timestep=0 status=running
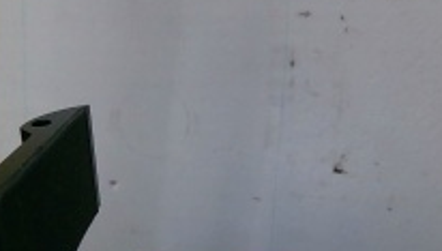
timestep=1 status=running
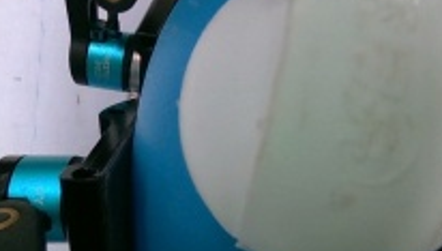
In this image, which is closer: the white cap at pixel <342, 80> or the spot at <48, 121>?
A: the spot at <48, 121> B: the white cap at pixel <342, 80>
B
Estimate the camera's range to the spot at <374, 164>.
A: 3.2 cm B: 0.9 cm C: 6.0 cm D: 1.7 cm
C
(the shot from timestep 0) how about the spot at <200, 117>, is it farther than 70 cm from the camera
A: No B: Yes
A
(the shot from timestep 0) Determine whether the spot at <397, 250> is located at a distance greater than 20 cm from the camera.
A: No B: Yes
B
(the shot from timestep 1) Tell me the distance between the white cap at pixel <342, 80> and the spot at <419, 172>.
1.7 cm.
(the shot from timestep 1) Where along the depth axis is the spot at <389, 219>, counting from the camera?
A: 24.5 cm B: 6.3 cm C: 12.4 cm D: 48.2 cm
B
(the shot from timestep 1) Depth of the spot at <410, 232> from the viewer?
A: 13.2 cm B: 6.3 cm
B
